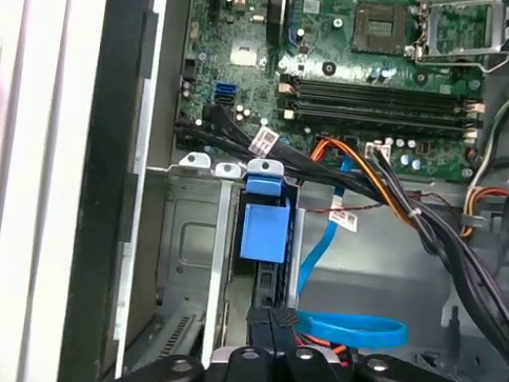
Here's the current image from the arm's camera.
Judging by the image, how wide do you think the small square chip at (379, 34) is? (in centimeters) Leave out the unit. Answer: 4.2
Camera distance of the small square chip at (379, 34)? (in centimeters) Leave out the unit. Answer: 34.3
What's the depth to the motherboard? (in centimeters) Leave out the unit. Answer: 34.6
